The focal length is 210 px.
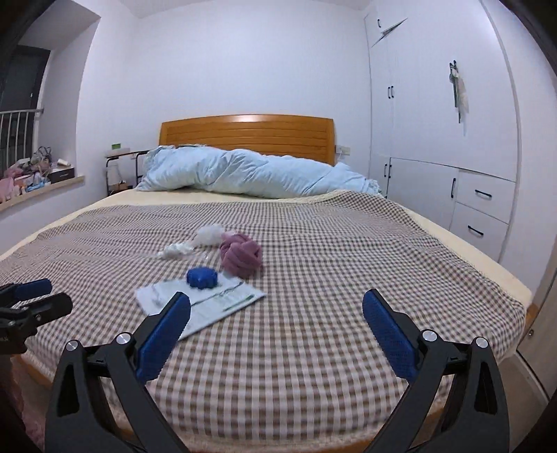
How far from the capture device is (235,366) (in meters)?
0.187

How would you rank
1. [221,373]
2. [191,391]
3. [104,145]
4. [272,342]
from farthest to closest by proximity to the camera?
[104,145], [272,342], [221,373], [191,391]

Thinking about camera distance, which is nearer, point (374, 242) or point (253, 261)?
point (253, 261)

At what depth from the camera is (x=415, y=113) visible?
1.199 m

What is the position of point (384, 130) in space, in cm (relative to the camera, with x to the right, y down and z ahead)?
(102.6, -95.7, 169.8)

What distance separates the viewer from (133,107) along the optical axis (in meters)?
1.719

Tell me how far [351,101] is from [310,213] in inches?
72.66

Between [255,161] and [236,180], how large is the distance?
13.2 cm

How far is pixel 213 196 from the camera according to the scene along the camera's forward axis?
1.055 m

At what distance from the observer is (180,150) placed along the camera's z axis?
1290 mm

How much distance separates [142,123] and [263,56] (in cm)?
148.6

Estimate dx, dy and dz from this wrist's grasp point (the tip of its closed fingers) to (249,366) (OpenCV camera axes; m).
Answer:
(-0.030, 0.103, 0.060)

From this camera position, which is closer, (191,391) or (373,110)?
(191,391)

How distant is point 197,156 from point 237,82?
123.1cm

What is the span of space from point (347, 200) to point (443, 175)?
0.805 metres

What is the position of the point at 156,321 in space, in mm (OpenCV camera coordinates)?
(-53, 40, 78)

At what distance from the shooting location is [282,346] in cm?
22.0

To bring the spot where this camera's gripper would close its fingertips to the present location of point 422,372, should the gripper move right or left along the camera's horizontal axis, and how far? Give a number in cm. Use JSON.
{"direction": "right", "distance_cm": 4.6}

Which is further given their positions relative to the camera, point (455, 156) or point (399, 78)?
point (399, 78)

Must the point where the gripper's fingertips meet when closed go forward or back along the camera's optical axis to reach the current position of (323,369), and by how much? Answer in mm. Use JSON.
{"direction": "forward", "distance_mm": 59}

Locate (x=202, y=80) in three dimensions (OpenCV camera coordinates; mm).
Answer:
(-775, -1559, 1729)

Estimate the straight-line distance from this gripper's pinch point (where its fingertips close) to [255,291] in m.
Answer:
0.204

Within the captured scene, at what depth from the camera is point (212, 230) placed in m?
0.460

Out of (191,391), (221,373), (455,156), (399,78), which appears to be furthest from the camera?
(399,78)

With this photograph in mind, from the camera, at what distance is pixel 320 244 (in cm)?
48.9

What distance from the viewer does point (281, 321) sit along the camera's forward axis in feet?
0.856

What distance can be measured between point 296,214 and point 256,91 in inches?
68.07
